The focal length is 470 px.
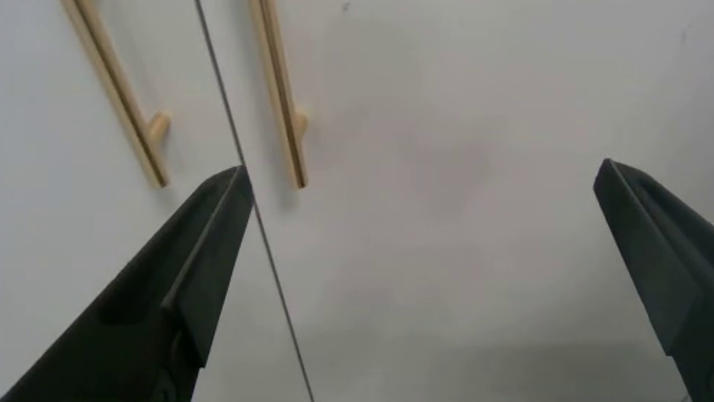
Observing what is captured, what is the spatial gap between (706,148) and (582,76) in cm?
9.4

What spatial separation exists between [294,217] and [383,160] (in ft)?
0.247

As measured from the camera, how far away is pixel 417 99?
239 millimetres

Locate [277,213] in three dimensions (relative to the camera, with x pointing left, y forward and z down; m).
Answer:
(0.050, 0.304, 0.008)

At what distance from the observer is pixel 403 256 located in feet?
1.072

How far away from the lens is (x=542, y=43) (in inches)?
8.40

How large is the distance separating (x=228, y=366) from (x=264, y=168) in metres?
0.255

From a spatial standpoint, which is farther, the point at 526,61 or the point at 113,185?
the point at 113,185

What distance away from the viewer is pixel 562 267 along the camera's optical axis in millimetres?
325

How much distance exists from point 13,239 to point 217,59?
0.697 feet

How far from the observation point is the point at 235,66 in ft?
0.770

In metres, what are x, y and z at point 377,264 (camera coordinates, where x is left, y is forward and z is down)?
(-0.016, 0.335, 0.045)

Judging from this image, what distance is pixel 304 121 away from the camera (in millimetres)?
250

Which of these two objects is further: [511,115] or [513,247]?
[513,247]

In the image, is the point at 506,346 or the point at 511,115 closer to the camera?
the point at 511,115

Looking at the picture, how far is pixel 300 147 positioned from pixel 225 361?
28.2 cm

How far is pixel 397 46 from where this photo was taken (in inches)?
8.66

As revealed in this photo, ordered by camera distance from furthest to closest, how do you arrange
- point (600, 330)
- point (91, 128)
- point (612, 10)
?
point (600, 330) > point (91, 128) > point (612, 10)

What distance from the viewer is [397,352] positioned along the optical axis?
1.378 feet

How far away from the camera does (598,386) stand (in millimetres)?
448

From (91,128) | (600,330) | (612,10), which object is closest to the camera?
(612,10)

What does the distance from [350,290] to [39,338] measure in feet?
0.919

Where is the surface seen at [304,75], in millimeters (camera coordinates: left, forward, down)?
(25, 234, -62)
